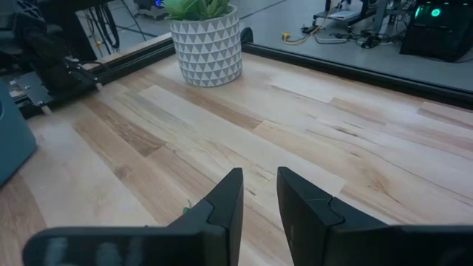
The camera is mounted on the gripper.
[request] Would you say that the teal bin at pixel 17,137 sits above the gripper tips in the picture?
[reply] yes
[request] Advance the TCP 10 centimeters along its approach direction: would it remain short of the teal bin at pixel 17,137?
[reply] yes
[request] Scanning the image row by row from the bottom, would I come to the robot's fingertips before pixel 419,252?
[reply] no
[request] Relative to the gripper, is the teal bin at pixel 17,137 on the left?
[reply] yes
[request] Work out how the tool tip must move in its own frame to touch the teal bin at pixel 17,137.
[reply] left: 32.8 centimeters, down: 6.8 centimeters, forward: 22.2 centimeters
